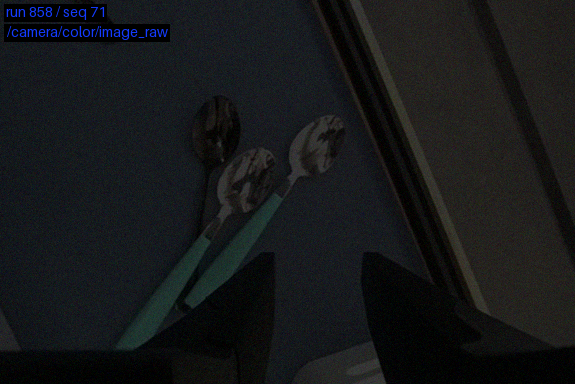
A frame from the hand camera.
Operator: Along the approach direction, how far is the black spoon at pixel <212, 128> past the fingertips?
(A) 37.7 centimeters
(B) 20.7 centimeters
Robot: (B)
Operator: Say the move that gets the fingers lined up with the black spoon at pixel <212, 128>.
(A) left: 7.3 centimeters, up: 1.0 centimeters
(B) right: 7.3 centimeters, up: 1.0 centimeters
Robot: (A)
